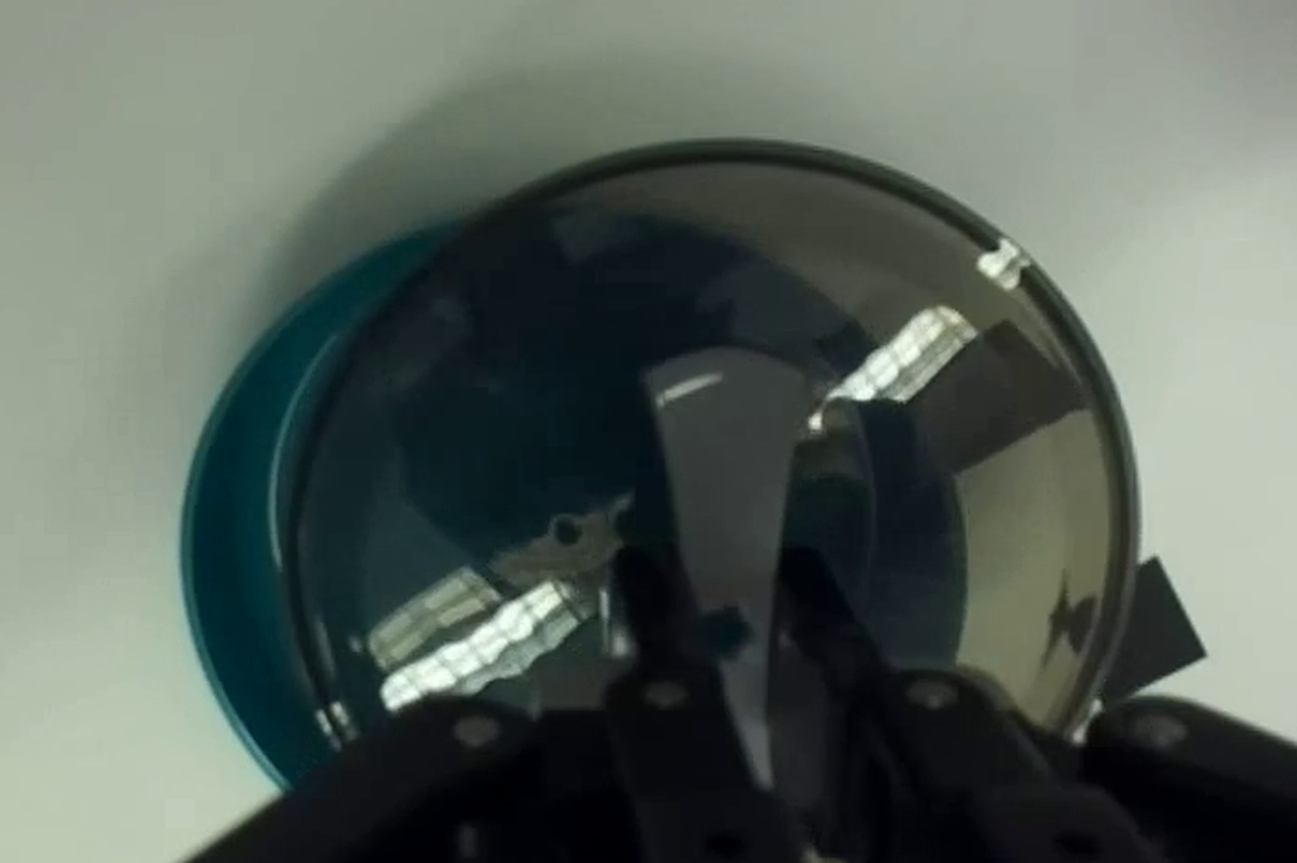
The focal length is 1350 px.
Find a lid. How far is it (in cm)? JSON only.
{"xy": [757, 280], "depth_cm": 18.4}
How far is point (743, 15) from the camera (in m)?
0.191
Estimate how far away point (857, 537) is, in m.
0.188
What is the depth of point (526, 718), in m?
0.123
